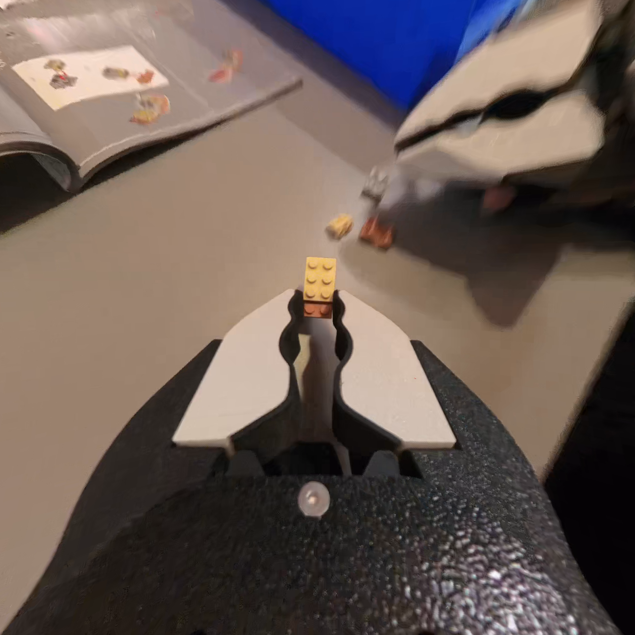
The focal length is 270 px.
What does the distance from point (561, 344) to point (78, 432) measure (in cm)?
29.9

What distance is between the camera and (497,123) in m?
0.132

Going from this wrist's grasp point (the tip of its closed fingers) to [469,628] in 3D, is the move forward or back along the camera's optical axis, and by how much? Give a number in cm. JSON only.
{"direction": "back", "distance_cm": 10.6}

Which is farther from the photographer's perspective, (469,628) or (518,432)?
(518,432)

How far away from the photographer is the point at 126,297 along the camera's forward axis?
0.145m

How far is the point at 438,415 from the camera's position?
68mm

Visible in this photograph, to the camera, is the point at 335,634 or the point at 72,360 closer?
the point at 335,634

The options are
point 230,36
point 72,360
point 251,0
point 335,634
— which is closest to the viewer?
point 335,634

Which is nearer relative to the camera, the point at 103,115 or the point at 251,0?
the point at 103,115

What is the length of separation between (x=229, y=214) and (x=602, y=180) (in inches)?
8.09

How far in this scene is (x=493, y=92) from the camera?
0.130 m

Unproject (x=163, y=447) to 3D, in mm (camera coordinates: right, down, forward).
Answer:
(-35, 30, 61)

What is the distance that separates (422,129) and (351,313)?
11.1 cm

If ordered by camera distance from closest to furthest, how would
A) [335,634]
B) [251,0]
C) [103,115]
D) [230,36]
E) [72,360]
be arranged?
[335,634] → [72,360] → [103,115] → [230,36] → [251,0]

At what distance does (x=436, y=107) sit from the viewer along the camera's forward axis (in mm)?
137

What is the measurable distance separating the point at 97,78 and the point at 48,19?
0.207ft

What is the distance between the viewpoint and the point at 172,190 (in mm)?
170

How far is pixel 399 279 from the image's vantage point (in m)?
0.185

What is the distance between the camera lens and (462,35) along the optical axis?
0.587 feet

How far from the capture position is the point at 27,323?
0.430 ft

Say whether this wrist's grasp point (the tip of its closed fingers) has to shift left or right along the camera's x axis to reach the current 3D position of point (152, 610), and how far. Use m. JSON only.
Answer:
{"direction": "left", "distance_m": 0.022}

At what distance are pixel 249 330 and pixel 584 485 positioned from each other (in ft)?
0.690

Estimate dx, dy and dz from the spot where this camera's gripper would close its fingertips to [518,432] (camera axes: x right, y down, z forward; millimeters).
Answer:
(127, 84, 25)

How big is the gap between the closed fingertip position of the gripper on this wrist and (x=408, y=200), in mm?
127

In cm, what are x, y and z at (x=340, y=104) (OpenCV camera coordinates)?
(1.9, -18.0, 22.6)

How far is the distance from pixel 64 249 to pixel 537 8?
262 millimetres

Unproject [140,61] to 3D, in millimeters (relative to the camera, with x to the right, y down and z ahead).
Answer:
(-128, -184, 192)
